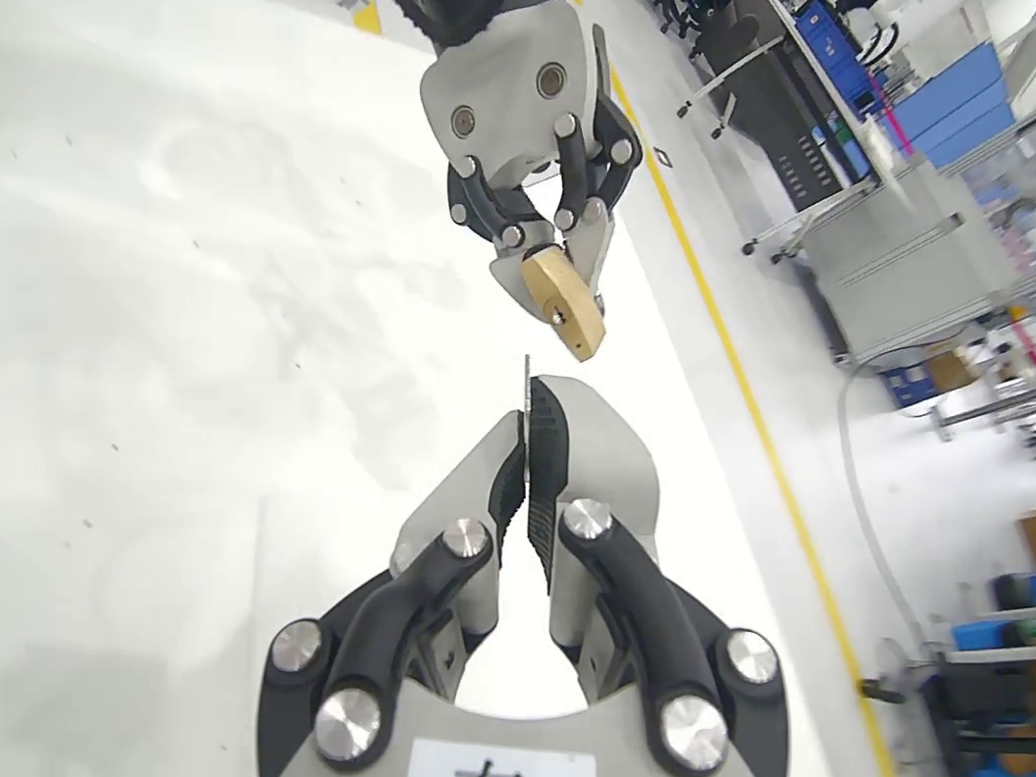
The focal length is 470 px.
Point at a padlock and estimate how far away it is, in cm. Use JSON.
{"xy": [568, 289], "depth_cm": 19.8}
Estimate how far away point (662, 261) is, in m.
2.125
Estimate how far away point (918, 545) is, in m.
2.458
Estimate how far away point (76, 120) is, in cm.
28.5
